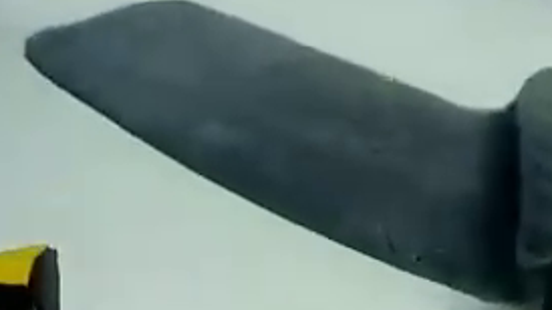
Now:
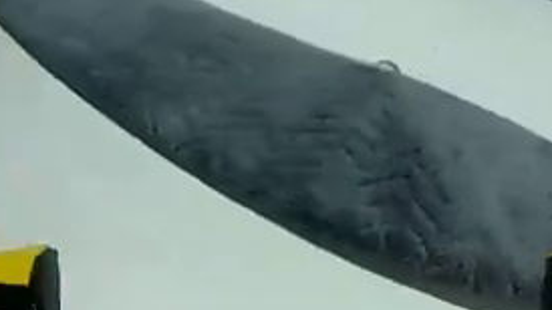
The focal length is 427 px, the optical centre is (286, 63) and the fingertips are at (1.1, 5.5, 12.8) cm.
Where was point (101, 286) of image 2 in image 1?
[105, 288]
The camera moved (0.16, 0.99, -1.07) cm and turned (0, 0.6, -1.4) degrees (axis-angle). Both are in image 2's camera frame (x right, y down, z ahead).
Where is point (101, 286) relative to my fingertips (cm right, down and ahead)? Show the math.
In image 1: (105, 288)
Lens distortion: too large to triangulate
Depth by eye: about 15.0 cm
Right of the camera: about -7.8 cm
Down from the camera: about 9.4 cm
Offset = (right, down, depth) - fingertips = (-7.8, 9.4, 15.0) - (1.1, 5.5, 12.8) = (-8.9, 3.9, 2.2) cm
If I closed now, would that point be between the fingertips? no
